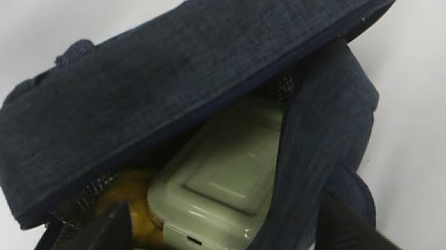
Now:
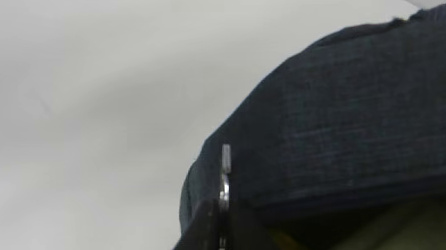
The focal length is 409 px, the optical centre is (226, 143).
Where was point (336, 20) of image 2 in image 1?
out of view
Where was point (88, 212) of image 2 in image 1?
hidden
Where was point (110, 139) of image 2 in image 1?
hidden
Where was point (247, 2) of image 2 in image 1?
out of view
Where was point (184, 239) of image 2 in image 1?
on the gripper
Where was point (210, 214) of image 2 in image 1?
on the gripper
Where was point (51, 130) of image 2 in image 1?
out of view
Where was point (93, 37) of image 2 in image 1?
out of view
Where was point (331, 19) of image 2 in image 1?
out of view
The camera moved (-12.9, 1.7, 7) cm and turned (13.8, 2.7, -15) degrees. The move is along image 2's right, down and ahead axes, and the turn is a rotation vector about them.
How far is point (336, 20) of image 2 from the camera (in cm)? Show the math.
Same point in image 1: out of view, so can't triangulate
Depth ≈ 50.2 cm
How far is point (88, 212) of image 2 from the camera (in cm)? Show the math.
Same point in image 1: hidden, so can't triangulate
Depth ≈ 31.6 cm
